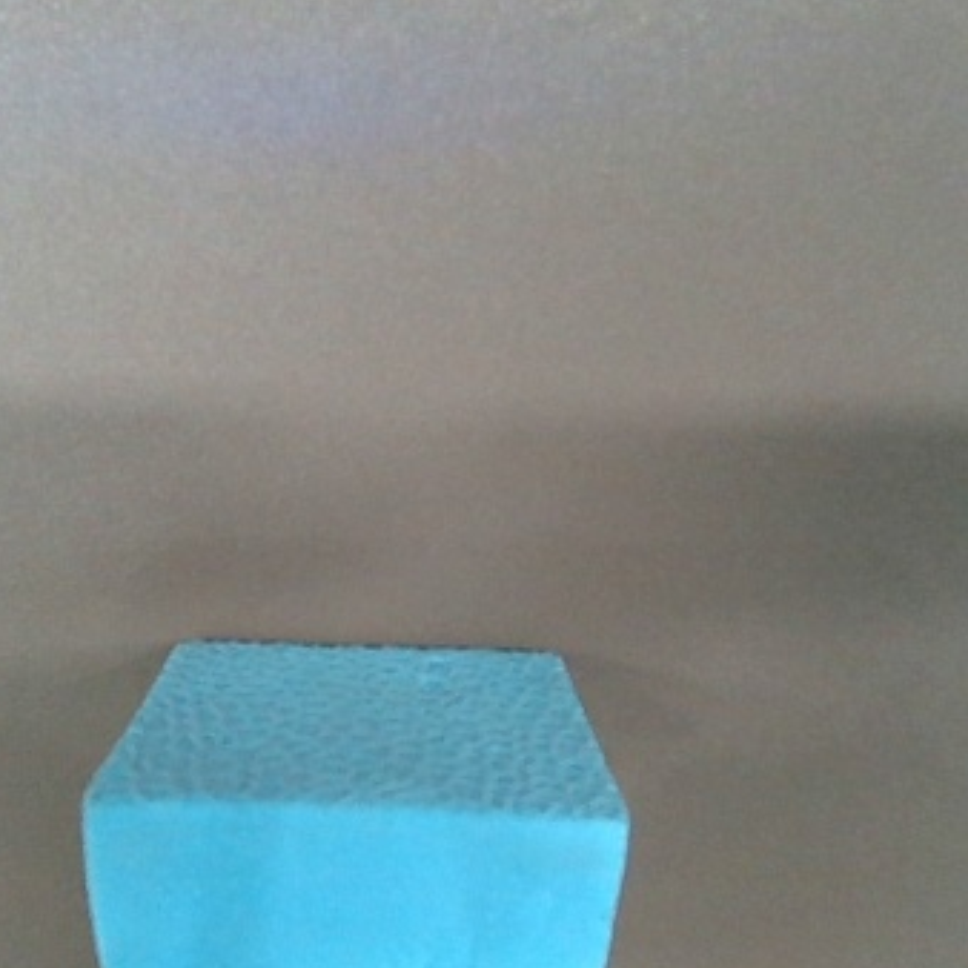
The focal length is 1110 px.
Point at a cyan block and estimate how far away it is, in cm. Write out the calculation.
Position in the image: (353, 852)
Edges: (98, 947), (605, 957)
Size in the image = √((605 - 98)² + (957 - 947)²) = 507 px
True size ≈ 5.7 cm
Depth = focal length × true size / size in the image = 1110 × 5.7 / 507 = 12.5 cm
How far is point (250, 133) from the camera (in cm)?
14.7
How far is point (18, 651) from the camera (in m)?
0.171
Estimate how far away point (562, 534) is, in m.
0.167
